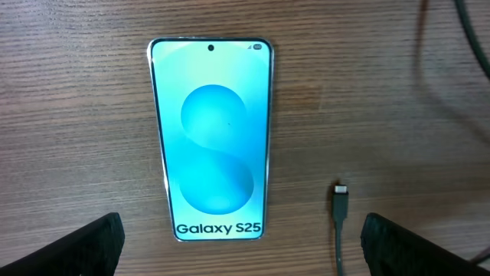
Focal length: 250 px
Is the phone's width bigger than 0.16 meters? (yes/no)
no
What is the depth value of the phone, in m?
around 0.144 meters
